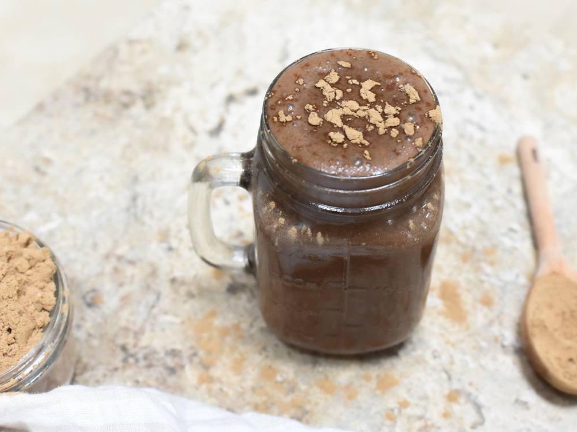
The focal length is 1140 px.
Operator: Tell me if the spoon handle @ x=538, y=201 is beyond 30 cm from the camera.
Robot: yes
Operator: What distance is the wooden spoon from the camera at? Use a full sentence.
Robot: In this image, the depth of the wooden spoon is roughly 54.5 cm.
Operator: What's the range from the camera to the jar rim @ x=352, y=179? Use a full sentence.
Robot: The range from the camera to the jar rim @ x=352, y=179 is 44.2 cm.
